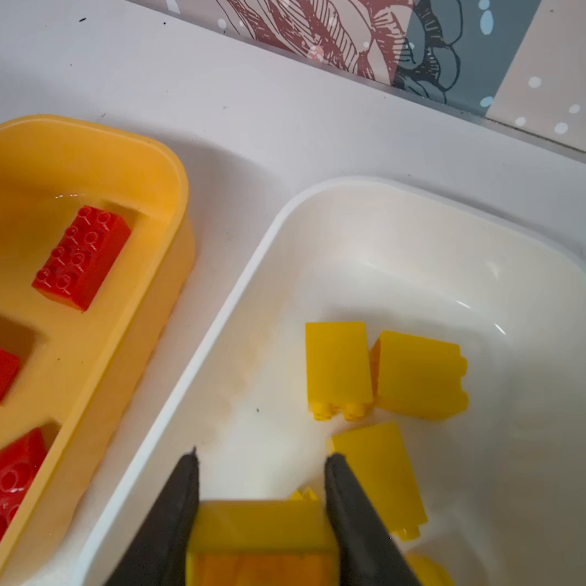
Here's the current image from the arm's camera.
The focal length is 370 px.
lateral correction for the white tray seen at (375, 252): right by 2.8 in
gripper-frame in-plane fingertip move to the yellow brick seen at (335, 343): right by 1.5 in, then down by 1.3 in
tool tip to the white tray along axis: 5.9 in
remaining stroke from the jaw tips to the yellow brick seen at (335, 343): 3.6 in
